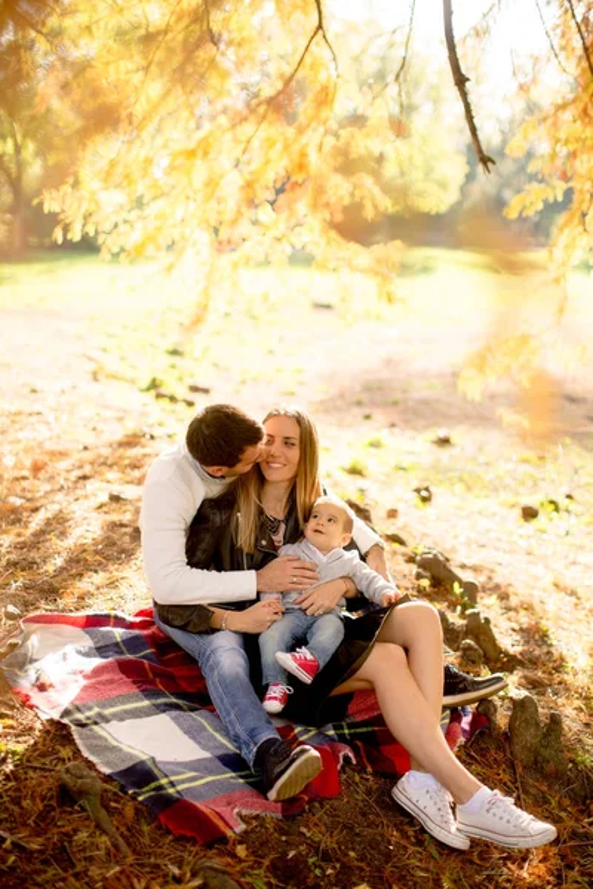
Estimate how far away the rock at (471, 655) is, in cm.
362.9
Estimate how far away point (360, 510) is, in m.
5.367
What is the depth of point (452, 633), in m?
3.805
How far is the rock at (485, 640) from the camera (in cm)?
380.1
